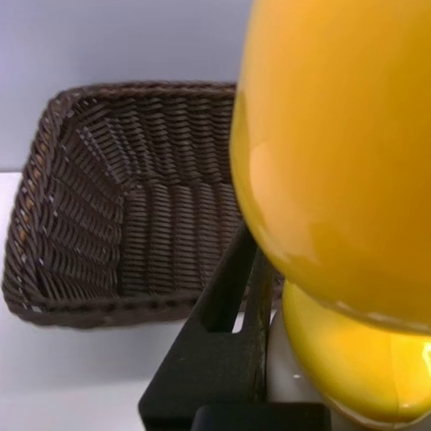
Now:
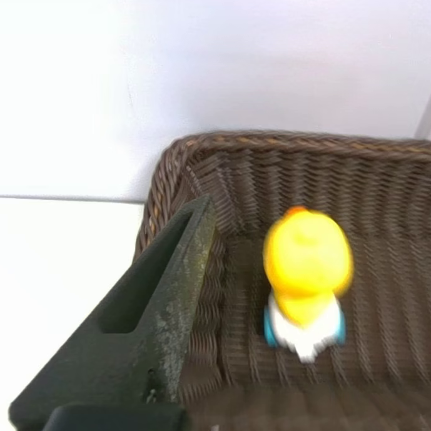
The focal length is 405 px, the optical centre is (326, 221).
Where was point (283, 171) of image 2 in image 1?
[165, 117]
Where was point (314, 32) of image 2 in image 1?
out of view
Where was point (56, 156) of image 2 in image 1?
out of view
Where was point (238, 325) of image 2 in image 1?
[137, 258]
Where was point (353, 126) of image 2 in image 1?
[222, 72]
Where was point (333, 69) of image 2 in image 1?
[190, 16]
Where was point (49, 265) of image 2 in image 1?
out of view
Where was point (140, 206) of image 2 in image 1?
hidden
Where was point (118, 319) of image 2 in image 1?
on the gripper
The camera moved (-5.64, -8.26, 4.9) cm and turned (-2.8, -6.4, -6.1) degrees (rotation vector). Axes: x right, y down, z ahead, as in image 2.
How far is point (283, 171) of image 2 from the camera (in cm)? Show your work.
Match in image 1: (165, 117)
Lens distortion: small
Without the rotation = (165, 117) rotated by (2.8, 6.4, 6.1) degrees = (226, 86)
Shift in y = 86 - 171 = -85 px
Pixels from centre = 86 - 221 = -135 px
Depth = (focal length * move down - pixels from centre * move ahead) / shift = (405 * (-8.26) - (-135) * 4.9) / (-85) = (-3345.3 - (-661.5)) / (-85) = -2683.8 / (-85) = 31.6 cm
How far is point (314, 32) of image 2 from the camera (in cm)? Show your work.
Match in image 1: out of view, so can't triangulate
Depth: about 23.5 cm
